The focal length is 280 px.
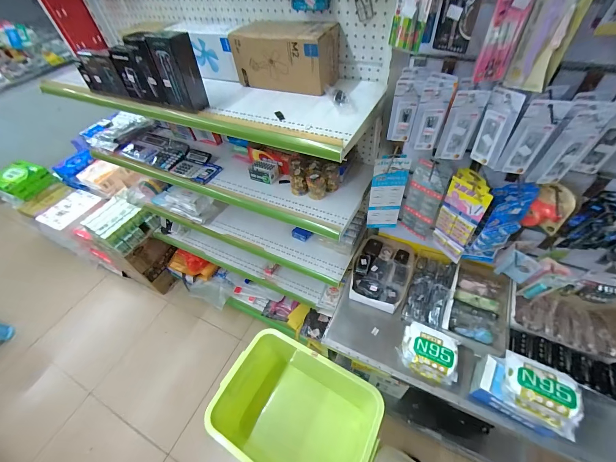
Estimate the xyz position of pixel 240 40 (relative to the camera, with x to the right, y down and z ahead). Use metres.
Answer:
(-0.189, -0.529, 0.766)

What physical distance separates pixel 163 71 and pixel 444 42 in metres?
0.661

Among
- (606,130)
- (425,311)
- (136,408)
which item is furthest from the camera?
(136,408)

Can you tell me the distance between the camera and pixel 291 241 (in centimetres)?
116.3

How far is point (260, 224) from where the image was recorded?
4.056 feet

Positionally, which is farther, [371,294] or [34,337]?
[34,337]

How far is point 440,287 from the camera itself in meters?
0.916

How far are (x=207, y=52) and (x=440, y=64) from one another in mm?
699

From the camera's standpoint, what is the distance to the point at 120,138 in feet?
4.003

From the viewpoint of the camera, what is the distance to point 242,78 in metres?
0.845

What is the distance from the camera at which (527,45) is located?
1.477ft

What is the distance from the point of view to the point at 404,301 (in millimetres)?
923

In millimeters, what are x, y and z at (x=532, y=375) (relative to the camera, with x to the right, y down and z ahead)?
(531, 342, 651)

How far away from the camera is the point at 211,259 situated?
5.612 ft

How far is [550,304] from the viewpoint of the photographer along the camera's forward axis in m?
0.859

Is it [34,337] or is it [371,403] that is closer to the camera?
[371,403]

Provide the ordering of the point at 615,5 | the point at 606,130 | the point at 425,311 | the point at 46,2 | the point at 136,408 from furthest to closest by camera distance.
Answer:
the point at 136,408 → the point at 46,2 → the point at 425,311 → the point at 606,130 → the point at 615,5

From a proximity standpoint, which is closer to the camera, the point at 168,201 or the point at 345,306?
the point at 345,306

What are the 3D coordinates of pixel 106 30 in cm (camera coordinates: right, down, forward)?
(-87.5, -87.0, 119.3)

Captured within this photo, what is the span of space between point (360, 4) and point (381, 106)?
0.248 m

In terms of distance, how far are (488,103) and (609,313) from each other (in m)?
0.789

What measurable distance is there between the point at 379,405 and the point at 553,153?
0.830 metres

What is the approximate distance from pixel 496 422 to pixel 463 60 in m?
0.888
